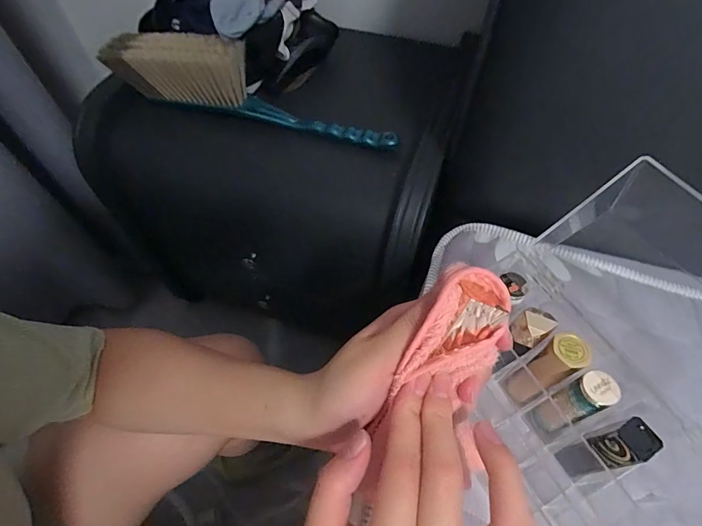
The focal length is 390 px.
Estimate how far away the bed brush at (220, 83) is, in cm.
49.4
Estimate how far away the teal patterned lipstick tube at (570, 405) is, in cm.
27.5
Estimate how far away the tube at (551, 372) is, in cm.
28.7
